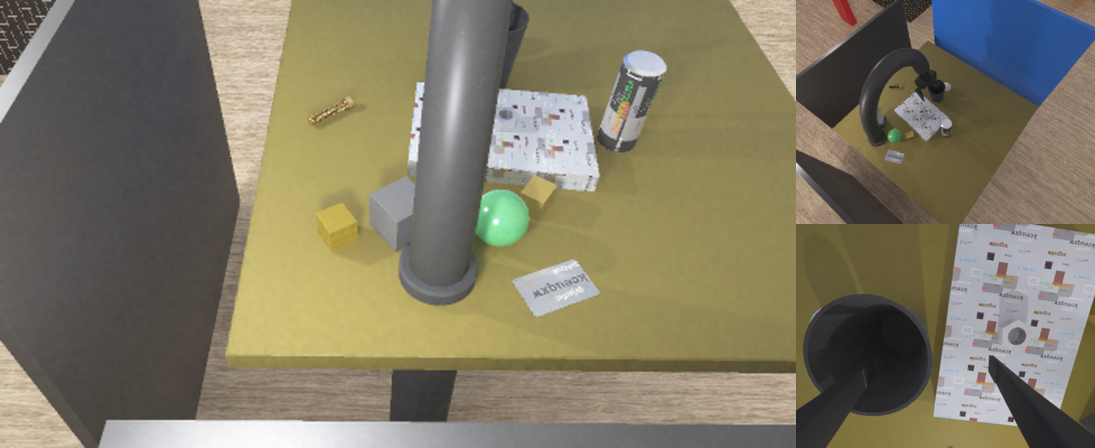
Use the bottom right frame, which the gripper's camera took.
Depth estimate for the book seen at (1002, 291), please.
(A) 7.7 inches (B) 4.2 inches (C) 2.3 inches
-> (A) 7.7 inches
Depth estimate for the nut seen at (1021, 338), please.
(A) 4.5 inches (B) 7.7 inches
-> (B) 7.7 inches
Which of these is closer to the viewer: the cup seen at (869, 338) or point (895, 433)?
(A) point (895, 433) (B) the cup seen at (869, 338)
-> (B) the cup seen at (869, 338)
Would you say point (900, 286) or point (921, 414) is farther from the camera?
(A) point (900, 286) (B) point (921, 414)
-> (B) point (921, 414)
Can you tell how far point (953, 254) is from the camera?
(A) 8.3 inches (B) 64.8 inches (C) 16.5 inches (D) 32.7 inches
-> (A) 8.3 inches
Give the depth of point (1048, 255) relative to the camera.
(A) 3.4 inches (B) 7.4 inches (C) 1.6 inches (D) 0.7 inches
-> (B) 7.4 inches
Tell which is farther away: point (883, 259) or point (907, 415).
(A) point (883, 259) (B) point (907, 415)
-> (B) point (907, 415)
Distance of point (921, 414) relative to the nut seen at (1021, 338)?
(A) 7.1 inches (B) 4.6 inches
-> (A) 7.1 inches
